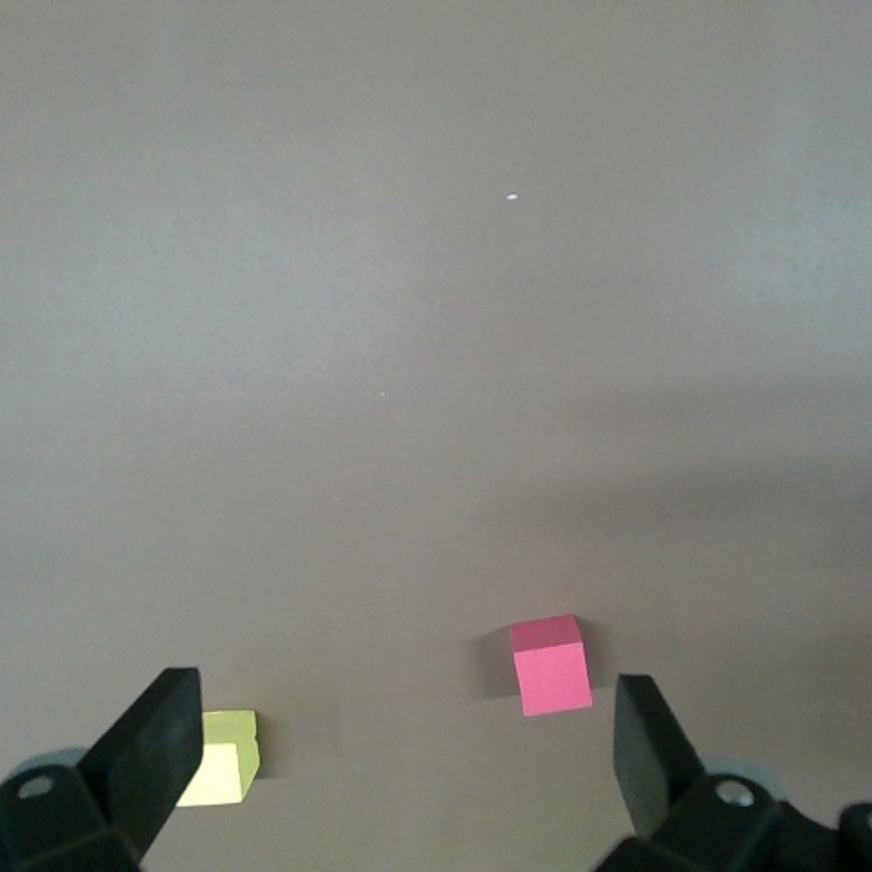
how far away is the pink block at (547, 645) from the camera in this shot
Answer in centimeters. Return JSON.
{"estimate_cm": 60.3}

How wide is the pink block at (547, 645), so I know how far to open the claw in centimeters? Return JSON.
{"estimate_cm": 5.9}

